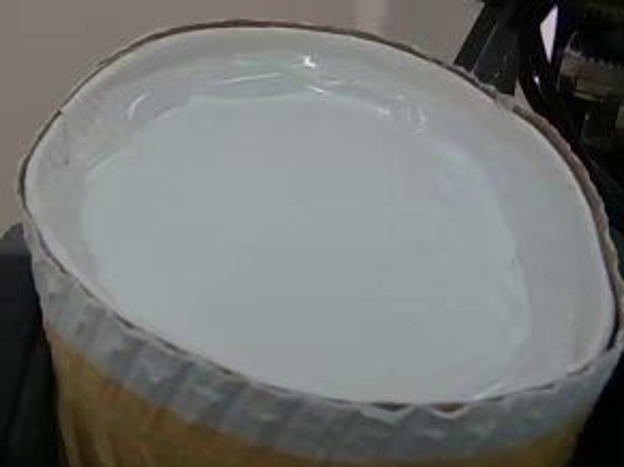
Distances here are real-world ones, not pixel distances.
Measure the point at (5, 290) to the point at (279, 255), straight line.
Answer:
25 mm
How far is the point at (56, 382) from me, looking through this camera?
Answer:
66 mm
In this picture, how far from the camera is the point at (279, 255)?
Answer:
72 mm
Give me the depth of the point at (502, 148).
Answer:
85 mm
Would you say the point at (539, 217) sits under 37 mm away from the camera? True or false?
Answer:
false
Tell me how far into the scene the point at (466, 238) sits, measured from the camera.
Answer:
77 mm
